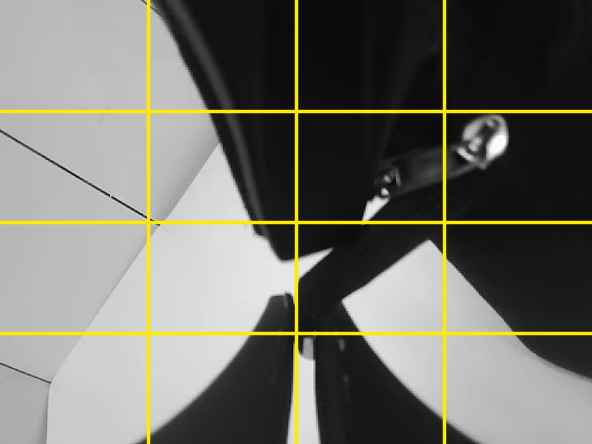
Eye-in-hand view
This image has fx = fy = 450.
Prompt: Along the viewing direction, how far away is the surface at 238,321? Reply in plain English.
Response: Its depth is about 0.455 m.

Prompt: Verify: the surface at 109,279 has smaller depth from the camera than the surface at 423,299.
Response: no

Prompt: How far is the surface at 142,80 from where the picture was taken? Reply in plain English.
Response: The surface at 142,80 sits about 0.717 m away.

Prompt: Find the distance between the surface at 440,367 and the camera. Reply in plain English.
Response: Depth: 0.263 m.

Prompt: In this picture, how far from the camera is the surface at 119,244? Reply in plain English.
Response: 0.775 m from the camera.

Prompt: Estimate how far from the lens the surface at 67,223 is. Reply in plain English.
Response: 0.725 m.

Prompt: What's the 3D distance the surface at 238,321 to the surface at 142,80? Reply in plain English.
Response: approx 0.449 m

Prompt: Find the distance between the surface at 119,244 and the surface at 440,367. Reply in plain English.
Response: Approximately 0.641 m.

